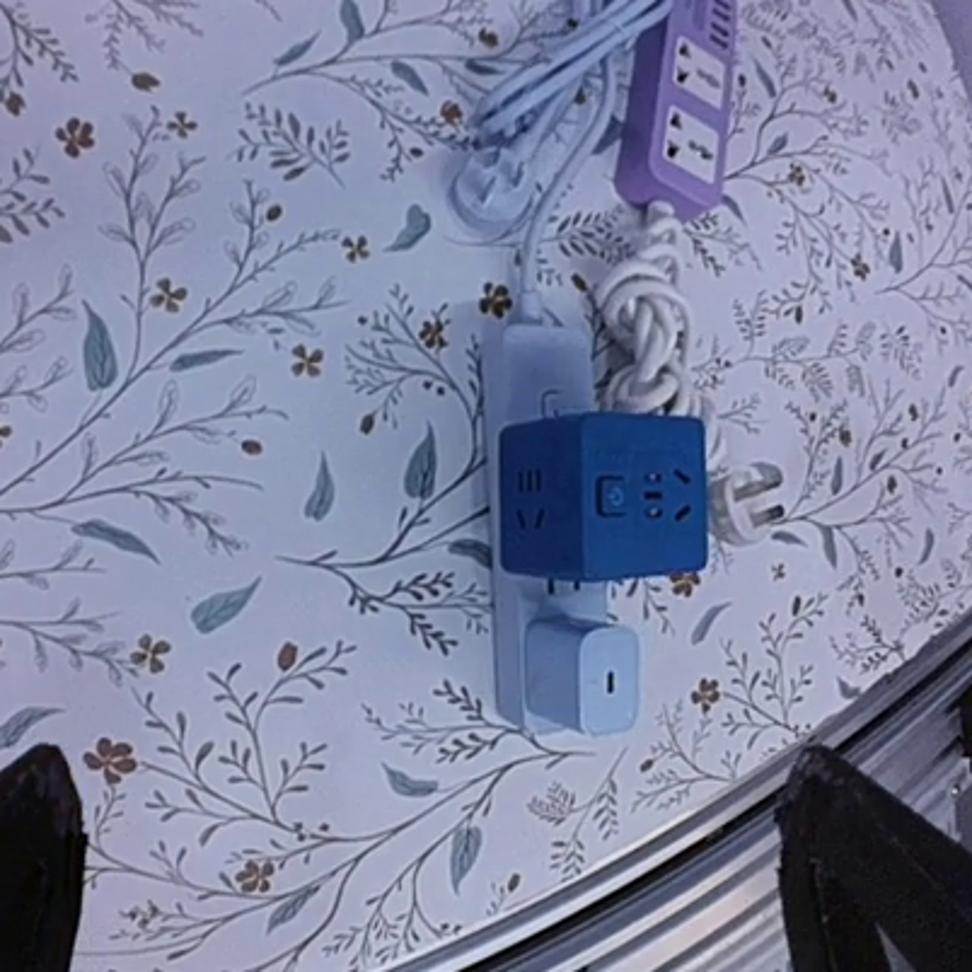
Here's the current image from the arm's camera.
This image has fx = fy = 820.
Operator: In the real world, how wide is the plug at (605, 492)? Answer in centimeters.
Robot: 6 cm
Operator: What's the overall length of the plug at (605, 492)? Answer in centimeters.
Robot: 8 cm
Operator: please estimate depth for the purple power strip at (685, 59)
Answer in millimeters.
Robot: 409 mm
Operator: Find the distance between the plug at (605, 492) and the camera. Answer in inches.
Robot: 11 in
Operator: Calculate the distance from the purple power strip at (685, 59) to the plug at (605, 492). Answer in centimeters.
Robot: 26 cm
